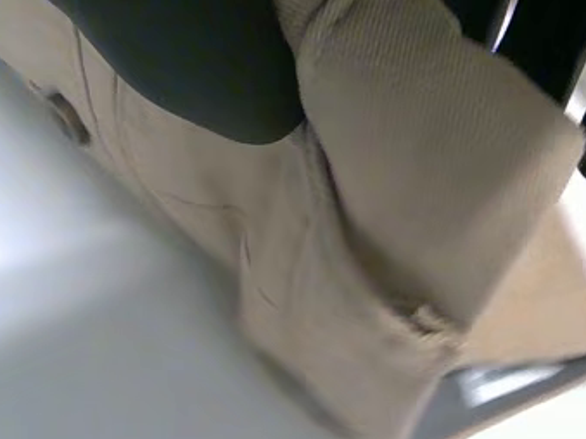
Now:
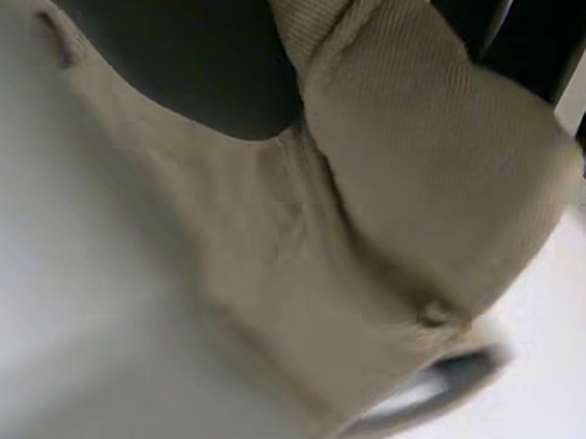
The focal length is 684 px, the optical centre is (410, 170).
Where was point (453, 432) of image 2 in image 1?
[525, 426]
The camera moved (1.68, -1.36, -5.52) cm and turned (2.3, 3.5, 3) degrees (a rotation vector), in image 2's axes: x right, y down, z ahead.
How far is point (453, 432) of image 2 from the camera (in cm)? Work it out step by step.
Same point in image 1: (525, 426)
Lens distortion: small
Corrected for the turn = (525, 426) rotated by (-2.3, -3.5, -3) degrees = (498, 450)
Disparity in x = 498 - 453 = 45 px
Pixels from centre = 498 - 410 = 88 px
Depth = (focal length * move right - pixels from centre * move ahead) / disparity = (684 * 1.68 - 88 * (-5.52)) / 45 = (1149.12 - (-485.76)) / 45 = 1634.88 / 45 = 36.3 cm
